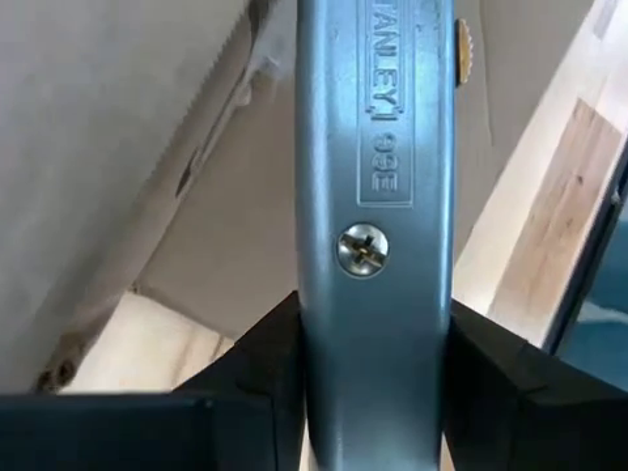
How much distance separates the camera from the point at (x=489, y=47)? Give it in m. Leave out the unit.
0.220

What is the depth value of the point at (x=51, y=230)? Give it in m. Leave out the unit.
0.165

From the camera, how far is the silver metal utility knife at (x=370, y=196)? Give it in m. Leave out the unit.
0.072

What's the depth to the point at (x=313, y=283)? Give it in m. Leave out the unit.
0.076

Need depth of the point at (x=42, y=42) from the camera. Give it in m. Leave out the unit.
0.159

